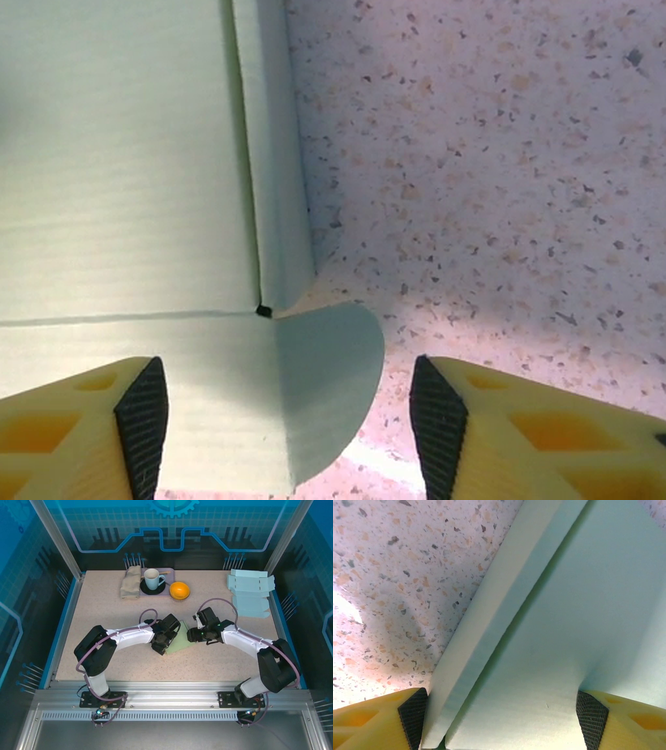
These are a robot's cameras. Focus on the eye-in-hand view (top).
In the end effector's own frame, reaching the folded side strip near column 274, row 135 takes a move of 0.00 meters left, 0.03 meters up and 0.04 meters forward.
